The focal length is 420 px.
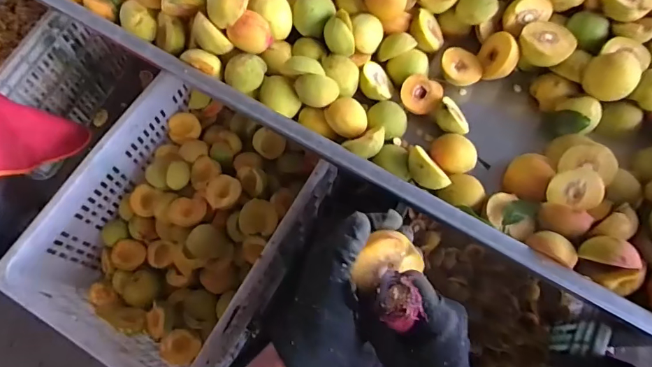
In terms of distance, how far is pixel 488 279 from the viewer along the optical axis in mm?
748

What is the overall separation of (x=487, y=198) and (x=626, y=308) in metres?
0.173

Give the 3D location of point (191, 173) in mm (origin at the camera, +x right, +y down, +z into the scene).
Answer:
(-256, -20, 792)

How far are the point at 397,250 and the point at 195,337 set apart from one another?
54.0cm

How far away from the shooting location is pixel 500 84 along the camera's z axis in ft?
2.073

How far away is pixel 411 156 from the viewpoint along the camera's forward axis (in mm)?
527

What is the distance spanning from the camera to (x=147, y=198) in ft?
2.610

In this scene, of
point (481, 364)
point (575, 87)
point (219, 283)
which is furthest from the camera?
point (219, 283)

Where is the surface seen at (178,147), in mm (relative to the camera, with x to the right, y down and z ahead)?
(-293, -71, 827)

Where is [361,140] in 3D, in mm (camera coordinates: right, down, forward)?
(43, -53, 527)

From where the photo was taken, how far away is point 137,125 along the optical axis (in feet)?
2.514

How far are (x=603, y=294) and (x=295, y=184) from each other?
1.629 feet

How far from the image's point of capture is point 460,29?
0.628m

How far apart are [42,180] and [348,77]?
80.5 centimetres

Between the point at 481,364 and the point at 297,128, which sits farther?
the point at 481,364

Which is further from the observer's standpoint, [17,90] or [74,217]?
[17,90]

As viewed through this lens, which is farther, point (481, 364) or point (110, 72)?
point (110, 72)

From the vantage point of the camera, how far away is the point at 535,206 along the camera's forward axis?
514 millimetres

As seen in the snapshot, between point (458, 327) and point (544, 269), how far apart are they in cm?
17.9

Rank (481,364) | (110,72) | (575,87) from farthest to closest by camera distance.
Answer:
(110,72)
(481,364)
(575,87)

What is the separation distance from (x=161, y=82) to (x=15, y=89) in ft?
1.013

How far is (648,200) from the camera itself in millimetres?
523

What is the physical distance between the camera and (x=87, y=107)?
988mm
